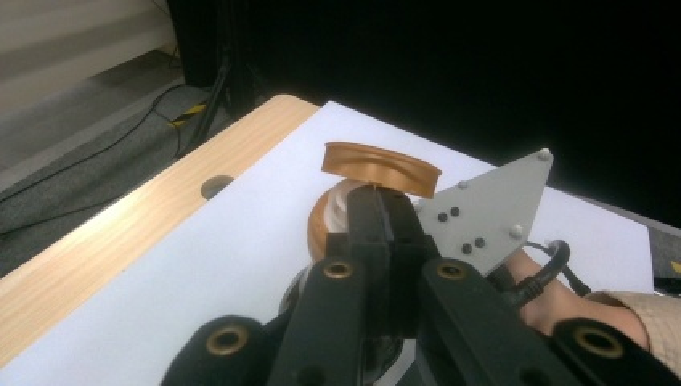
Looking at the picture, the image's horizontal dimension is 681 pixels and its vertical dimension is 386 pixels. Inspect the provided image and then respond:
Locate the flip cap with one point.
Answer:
(381, 166)

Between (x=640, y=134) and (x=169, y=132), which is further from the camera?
(x=169, y=132)

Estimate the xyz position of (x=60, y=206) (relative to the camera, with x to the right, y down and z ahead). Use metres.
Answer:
(-1.001, 0.047, 1.233)

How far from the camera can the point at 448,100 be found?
3.049 feet

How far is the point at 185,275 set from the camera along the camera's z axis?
1.157 feet

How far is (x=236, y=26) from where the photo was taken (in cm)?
131.3

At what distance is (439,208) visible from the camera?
0.178 m

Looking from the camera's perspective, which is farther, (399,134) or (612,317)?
(399,134)

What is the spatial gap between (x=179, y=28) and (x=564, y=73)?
1.407 meters

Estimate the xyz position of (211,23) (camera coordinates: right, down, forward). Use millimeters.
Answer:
(-518, -679, 1385)

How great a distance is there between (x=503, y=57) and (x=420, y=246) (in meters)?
0.877

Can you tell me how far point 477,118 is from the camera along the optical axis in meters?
0.919

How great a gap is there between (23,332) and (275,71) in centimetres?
116.8

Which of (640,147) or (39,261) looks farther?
(640,147)

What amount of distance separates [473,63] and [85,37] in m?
1.378

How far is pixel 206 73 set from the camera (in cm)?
161.0

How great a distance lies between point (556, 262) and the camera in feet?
0.584

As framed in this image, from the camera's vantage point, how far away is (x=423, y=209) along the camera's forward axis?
0.592 feet
